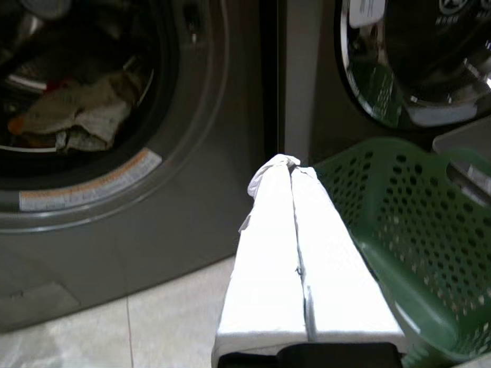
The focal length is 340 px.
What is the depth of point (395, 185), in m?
0.708
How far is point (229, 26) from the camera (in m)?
0.455
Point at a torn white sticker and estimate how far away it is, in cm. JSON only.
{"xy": [69, 196], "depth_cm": 55.3}
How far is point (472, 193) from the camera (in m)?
0.579
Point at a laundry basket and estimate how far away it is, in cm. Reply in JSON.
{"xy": [467, 269], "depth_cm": 62.2}
